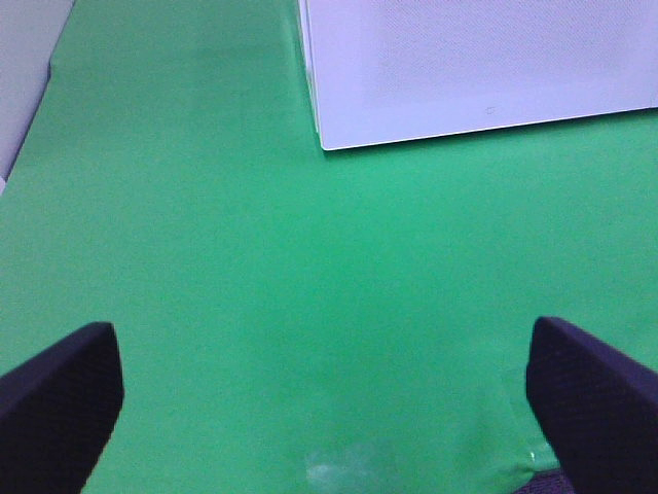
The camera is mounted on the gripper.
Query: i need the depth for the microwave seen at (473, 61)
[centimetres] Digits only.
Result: 49.1
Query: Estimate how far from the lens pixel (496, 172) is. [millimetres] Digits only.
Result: 520
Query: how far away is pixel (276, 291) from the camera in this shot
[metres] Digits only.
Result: 0.442
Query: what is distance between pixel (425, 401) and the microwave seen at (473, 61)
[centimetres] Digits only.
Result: 31.9
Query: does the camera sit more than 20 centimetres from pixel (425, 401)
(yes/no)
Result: yes
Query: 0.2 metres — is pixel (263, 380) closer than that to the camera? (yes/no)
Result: no
